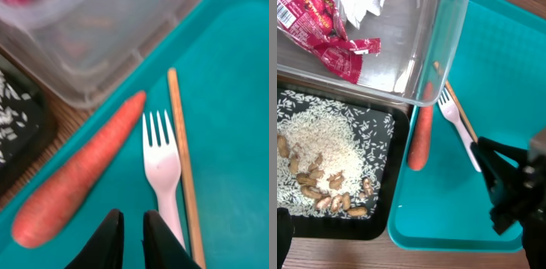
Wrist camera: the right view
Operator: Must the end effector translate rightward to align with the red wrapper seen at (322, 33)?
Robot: no
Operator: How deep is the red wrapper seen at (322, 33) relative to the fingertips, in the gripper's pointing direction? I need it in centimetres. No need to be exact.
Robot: 23cm forward.
